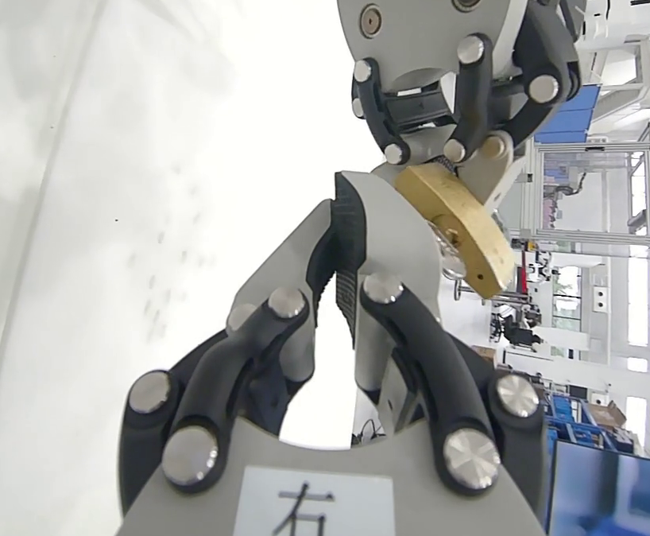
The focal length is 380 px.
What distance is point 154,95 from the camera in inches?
9.45

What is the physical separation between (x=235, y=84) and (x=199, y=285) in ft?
0.555

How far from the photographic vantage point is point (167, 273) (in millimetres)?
274

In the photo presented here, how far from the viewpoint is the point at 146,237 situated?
25.4 cm

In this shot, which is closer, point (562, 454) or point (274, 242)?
point (274, 242)

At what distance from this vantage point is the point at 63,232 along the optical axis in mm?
209

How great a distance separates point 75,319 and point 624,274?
23.228ft

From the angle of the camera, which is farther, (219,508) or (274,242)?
(274,242)

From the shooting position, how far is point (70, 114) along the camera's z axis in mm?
199

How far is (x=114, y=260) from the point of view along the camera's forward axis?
0.783 feet

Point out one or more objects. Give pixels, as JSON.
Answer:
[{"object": "little silver key", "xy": [448, 256]}]

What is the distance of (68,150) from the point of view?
0.666ft

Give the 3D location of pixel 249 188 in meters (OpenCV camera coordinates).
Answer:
(-0.065, -0.071, 0.334)

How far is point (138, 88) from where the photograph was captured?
0.230m

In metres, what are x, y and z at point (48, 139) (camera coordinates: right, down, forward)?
(-0.153, -0.069, 0.193)

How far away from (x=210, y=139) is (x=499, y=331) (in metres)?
7.078

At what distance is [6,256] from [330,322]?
0.357m

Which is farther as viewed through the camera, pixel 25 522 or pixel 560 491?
pixel 560 491
